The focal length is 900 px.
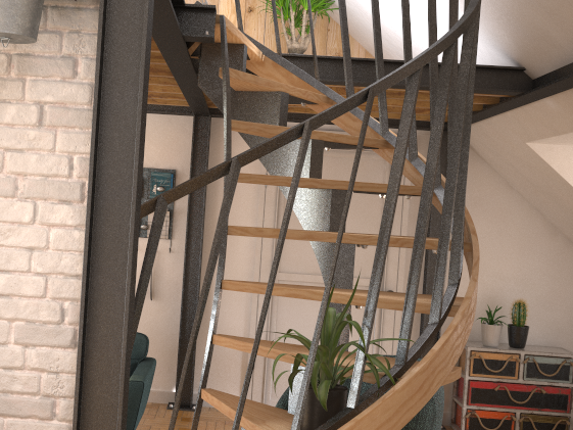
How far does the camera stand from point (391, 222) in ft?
9.97

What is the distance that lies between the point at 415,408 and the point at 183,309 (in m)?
4.36

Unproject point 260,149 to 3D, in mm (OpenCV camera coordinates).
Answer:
(-80, -202, 2804)

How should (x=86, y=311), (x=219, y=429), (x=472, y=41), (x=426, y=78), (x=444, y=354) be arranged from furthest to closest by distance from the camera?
1. (x=219, y=429)
2. (x=426, y=78)
3. (x=472, y=41)
4. (x=444, y=354)
5. (x=86, y=311)

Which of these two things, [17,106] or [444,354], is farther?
[444,354]

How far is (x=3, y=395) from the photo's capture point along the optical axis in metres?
2.59

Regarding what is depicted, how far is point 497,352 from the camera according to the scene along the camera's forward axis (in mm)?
7407

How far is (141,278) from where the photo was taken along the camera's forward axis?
109 inches

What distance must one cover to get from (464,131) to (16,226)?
1819mm

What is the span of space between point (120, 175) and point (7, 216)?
0.36m

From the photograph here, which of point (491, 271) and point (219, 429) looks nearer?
point (219, 429)

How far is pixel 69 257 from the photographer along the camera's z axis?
8.50 ft

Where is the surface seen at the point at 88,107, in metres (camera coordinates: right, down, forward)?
(-0.58, -0.31, 2.59)

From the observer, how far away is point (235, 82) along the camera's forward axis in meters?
4.09

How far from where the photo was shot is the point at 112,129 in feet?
8.37

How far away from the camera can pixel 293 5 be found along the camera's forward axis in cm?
664

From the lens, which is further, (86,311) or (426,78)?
(426,78)

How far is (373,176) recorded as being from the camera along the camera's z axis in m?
7.38

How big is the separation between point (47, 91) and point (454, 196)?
5.05 ft

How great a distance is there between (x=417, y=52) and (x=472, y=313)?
324 cm

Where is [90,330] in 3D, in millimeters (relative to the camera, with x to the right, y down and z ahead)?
(-562, 331, 2555)

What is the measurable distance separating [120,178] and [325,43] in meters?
4.99

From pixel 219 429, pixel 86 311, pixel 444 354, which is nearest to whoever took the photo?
pixel 86 311
